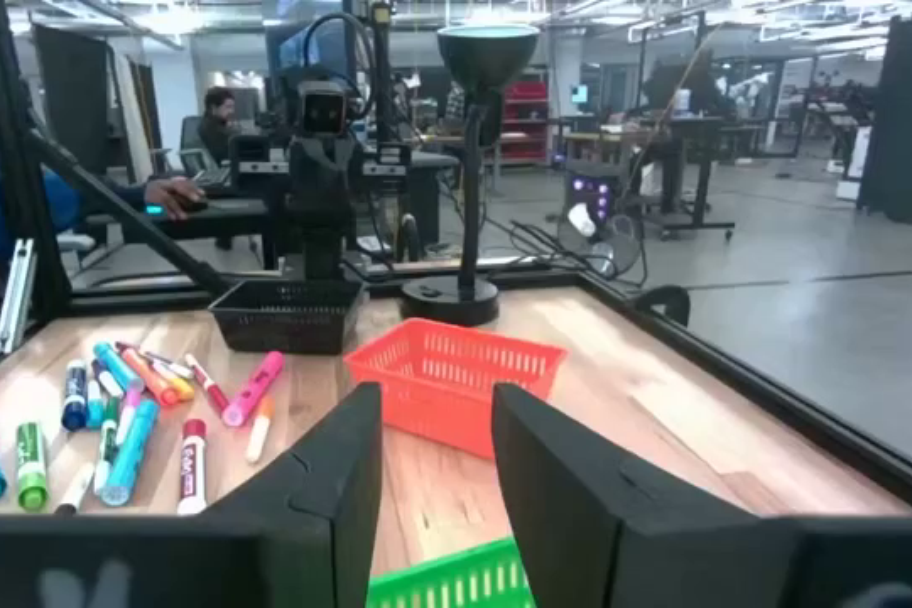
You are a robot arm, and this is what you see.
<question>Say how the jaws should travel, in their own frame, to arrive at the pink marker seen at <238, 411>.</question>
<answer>Move the gripper 5.2 in to the left, 7.4 in down and 11.9 in forward.</answer>
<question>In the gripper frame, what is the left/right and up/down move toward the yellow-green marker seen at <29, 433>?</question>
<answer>Aligning the claw with the yellow-green marker seen at <29, 433> in the tool frame takes 11.3 in to the left and 7.3 in down.</answer>
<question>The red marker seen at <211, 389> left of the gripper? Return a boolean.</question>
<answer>true</answer>
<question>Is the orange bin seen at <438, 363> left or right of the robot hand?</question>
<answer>Going by the photo, right.</answer>
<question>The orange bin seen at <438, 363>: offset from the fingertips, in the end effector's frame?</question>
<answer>In the end effector's own frame, reaching the orange bin seen at <438, 363> takes a move of 1.5 in to the right, 7.0 in down and 14.7 in forward.</answer>
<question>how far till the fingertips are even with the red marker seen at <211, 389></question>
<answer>Still 13.7 in.</answer>
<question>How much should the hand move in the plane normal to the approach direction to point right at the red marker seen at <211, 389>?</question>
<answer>To center the red marker seen at <211, 389> on the tool axis, the gripper moves 6.7 in to the left and 7.6 in down.</answer>
